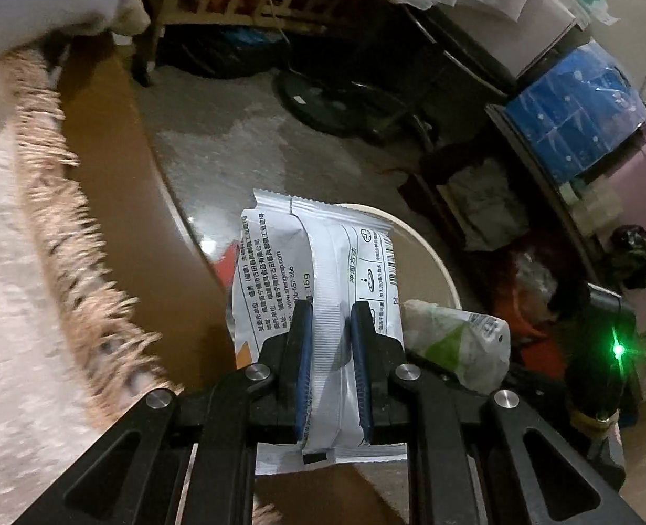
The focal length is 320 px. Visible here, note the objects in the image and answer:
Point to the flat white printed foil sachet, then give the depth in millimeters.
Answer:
(319, 270), 123 millimeters

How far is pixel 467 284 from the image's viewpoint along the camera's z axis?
0.989m

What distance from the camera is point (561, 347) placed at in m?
0.775

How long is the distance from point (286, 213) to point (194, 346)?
3.67 inches

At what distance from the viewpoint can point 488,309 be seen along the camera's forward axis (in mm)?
948

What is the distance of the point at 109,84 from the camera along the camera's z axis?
7.89 inches

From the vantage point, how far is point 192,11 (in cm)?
62.0

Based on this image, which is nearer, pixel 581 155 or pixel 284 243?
pixel 284 243

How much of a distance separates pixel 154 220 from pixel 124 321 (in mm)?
78

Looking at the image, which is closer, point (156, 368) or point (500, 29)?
point (156, 368)

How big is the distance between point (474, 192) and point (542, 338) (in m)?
0.510

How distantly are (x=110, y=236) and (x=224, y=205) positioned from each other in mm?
592

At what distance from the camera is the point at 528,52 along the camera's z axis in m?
0.704

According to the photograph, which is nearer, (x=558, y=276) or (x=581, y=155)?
(x=581, y=155)

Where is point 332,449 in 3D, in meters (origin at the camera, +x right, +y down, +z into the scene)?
(0.003, 0.074, 0.112)

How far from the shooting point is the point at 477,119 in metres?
0.877

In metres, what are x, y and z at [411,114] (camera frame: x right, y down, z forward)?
(0.349, -0.578, 1.141)

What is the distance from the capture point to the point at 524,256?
35.40 inches
